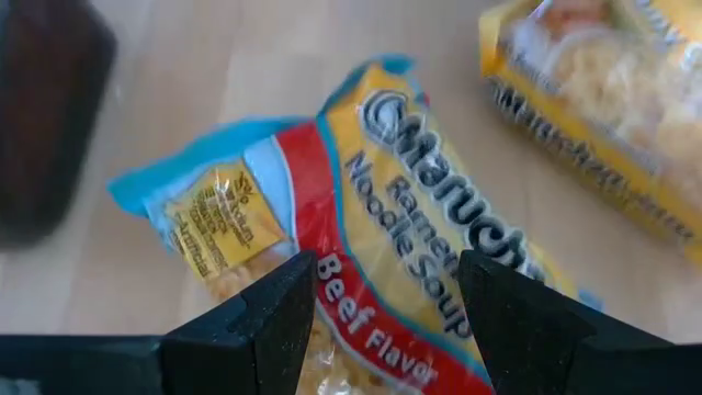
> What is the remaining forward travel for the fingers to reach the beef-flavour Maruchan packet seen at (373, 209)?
About 6 mm.
